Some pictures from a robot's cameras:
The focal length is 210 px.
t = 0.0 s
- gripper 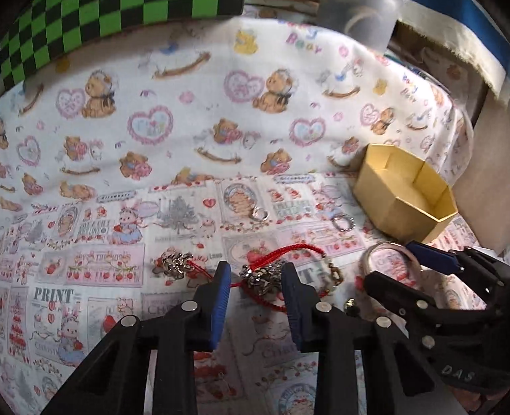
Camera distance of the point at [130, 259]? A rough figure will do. Close to 123 mm.
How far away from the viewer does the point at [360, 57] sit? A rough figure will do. The depth is 119 mm.
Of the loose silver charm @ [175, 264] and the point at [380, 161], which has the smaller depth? The loose silver charm @ [175, 264], it seems.
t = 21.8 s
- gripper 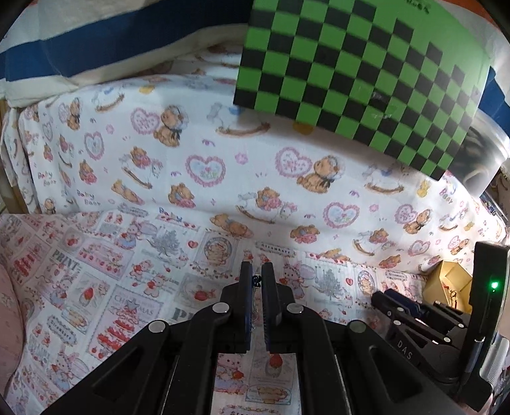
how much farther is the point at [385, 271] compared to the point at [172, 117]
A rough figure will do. Looks like 73 mm.
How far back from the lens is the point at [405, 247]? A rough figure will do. Roughly 195 mm.
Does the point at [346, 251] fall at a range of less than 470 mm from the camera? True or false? true
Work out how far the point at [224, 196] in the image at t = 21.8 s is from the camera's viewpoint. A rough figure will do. Close to 187 mm.
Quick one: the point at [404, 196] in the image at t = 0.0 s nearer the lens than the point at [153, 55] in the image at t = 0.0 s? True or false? false
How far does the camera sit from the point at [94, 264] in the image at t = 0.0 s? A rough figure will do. Maybe 112 mm.
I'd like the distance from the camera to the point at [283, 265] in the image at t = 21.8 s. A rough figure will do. About 199 mm from the camera.
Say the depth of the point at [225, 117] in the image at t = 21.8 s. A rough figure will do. That's 141 mm.
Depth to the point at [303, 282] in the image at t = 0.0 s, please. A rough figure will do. Roughly 129 mm from the viewpoint.
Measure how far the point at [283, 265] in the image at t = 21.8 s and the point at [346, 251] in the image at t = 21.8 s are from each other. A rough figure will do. ~79 mm
